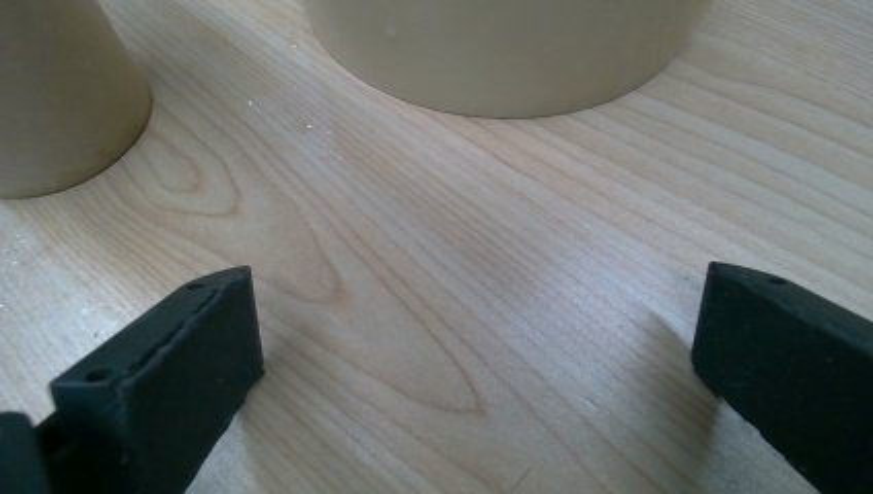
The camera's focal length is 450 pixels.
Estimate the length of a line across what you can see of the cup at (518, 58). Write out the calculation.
Actual size ≈ 9.7 cm
Edges: (336, 58), (670, 58)
Size in pixels = 670 - 336 = 334 px
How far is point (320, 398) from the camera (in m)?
0.09
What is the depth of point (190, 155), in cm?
12.1
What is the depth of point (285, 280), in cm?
10.4
